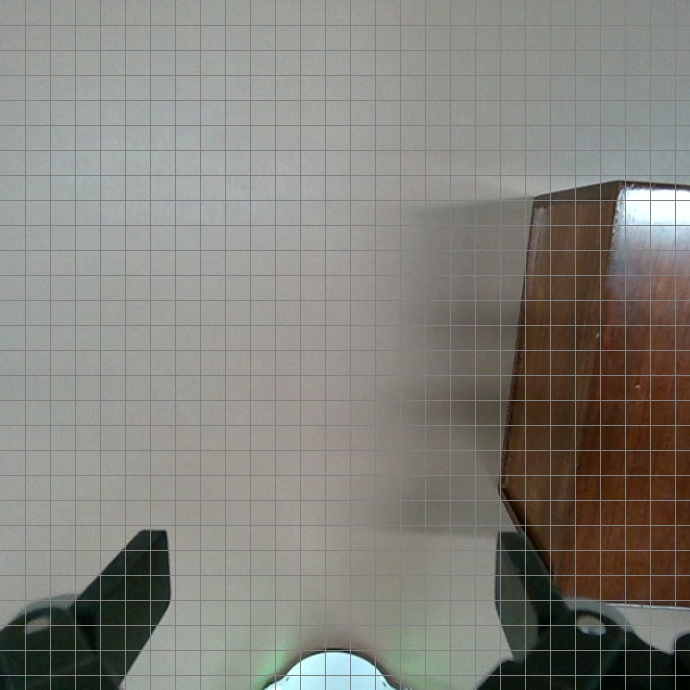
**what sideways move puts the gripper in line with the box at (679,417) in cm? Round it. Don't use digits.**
right twenty-six centimetres

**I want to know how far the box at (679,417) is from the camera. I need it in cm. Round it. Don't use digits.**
forty-four centimetres

